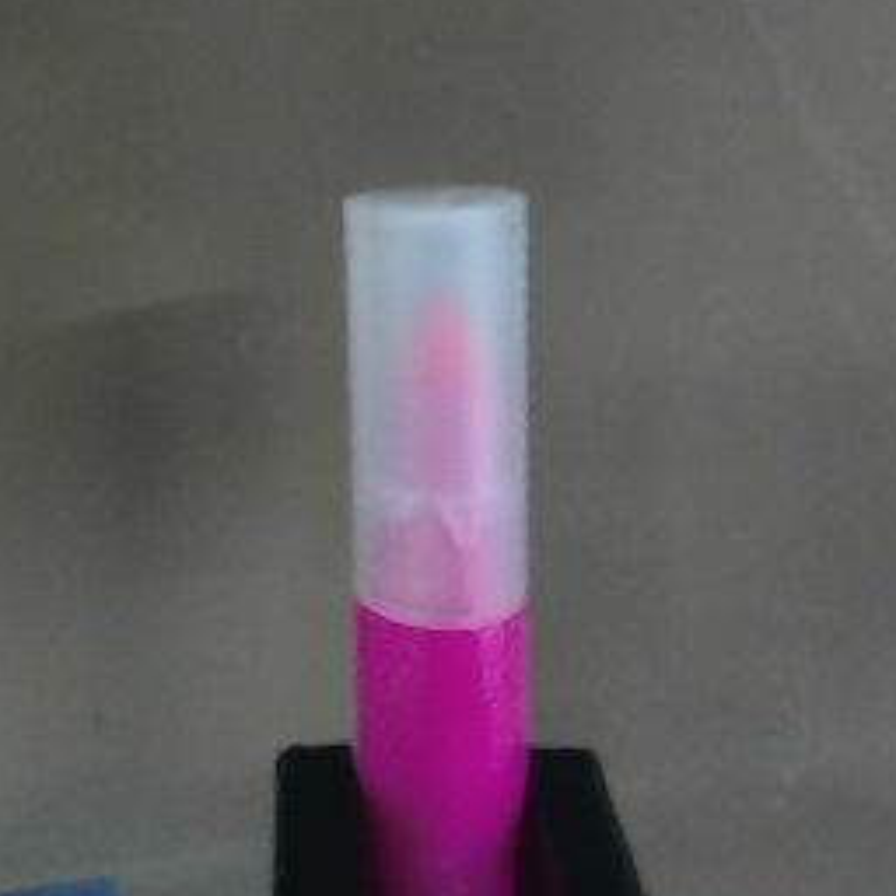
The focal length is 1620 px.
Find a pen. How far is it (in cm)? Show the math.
Location: (435, 257)
Opposite edges: (357, 644), (521, 643)
Size in the image = sqrt((521 - 357)^2 + (644 - 643)^2) = 164 px
True size ≈ 1.4 cm
Distance from the camera = focal length * true size / size in the image = 1620 * 1.4 / 164 = 13.8 cm
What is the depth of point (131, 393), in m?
0.171
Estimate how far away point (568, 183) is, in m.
0.165
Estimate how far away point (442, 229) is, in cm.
13.7
